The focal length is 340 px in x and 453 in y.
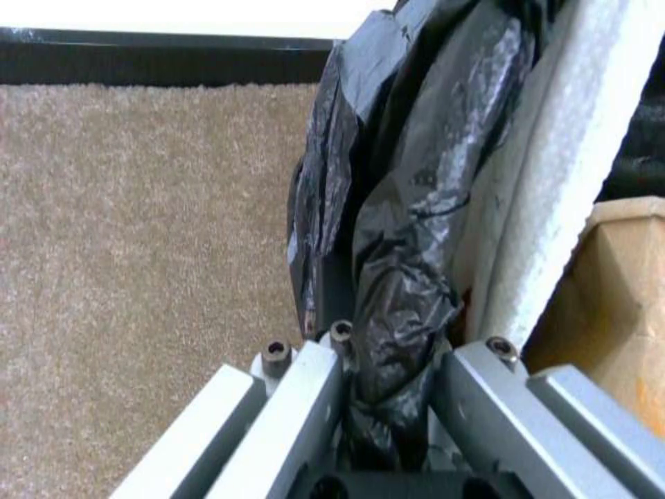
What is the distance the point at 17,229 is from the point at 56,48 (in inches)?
5.05

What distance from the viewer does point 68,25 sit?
0.978 ft

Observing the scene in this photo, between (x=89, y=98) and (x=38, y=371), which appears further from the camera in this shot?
(x=89, y=98)

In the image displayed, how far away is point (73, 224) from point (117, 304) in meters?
0.071

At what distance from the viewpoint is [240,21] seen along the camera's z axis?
0.326 meters

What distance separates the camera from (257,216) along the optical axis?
1.161 feet

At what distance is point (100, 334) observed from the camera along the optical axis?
0.305m

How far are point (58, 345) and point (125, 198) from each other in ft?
0.372

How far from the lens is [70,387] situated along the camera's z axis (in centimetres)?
29.4

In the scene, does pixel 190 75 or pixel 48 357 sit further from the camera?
pixel 190 75

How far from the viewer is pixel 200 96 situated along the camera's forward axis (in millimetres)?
361

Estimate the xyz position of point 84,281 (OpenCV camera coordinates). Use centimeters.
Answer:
(-22.8, 2.3, 31.0)

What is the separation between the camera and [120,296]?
0.314 meters

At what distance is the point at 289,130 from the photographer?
0.377m

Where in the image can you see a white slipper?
(548, 174)

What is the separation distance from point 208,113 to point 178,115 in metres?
0.031

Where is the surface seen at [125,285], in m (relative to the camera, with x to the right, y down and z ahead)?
(-0.193, 0.026, 0.316)

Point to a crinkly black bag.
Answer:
(402, 229)

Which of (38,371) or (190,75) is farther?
(190,75)
